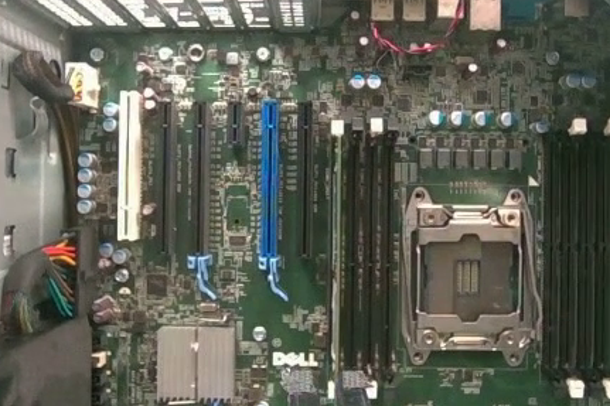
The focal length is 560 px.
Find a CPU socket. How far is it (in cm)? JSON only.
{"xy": [466, 300], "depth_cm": 32.7}
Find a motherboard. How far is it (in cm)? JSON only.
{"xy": [319, 208], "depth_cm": 33.3}
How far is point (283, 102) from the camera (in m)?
0.34
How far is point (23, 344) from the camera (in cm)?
24.6
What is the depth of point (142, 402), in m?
0.33
